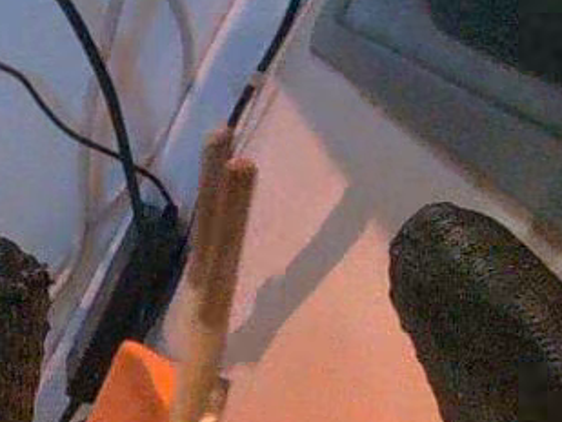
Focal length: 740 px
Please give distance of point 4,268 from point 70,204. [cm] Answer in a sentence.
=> The estimated distance from point 70,204 to point 4,268 is 40.8 cm.
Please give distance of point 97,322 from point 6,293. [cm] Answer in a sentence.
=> The estimated distance from point 6,293 to point 97,322 is 40.3 cm.
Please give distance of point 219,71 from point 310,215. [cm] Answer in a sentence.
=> The estimated distance from point 310,215 to point 219,71 is 17.7 cm.
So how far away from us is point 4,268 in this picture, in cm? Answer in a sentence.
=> Along the camera's viewing axis, point 4,268 is 8.6 cm out.
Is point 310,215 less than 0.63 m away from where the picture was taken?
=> yes
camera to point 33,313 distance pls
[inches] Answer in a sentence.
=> From where the picture was taken, point 33,313 is about 3.6 in away.
